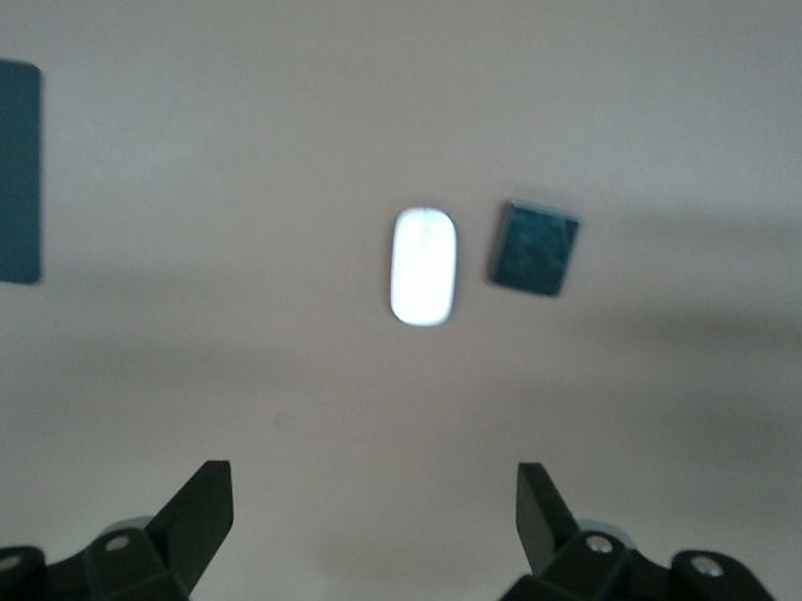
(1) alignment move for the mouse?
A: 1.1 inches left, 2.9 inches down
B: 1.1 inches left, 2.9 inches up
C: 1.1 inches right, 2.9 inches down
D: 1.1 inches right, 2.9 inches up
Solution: D: 1.1 inches right, 2.9 inches up
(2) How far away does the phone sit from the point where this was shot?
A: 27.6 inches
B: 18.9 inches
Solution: B: 18.9 inches
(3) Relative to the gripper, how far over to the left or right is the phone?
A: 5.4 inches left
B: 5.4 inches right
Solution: B: 5.4 inches right
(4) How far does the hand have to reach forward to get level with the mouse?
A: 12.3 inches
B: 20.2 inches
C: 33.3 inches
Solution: A: 12.3 inches
